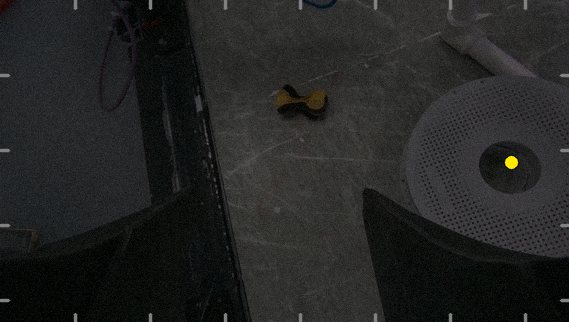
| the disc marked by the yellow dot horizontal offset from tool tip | right: 265 mm |
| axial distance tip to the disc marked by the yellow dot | 136 mm |
